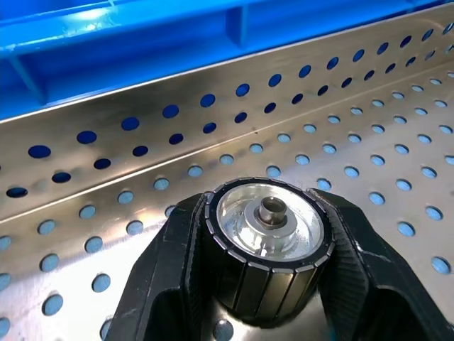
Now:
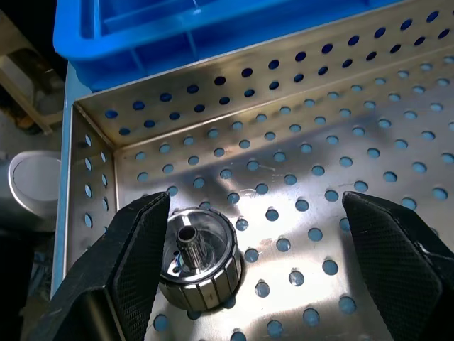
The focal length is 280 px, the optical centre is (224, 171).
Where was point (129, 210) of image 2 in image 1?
on the gripper
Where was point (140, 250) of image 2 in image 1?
on the gripper
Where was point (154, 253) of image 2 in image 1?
on the gripper
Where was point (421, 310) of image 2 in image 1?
on the gripper
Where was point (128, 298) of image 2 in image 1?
on the gripper
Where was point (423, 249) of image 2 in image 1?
on the gripper
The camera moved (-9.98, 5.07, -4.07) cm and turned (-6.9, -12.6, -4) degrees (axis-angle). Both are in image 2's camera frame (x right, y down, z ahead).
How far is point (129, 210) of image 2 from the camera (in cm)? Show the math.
Match in image 1: it moves with the camera, so can't triangulate
Depth by eye ≈ 7.9 cm
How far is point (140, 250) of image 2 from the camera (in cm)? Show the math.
Match in image 1: it moves with the camera, so can't triangulate
Depth by eye ≈ 7.1 cm
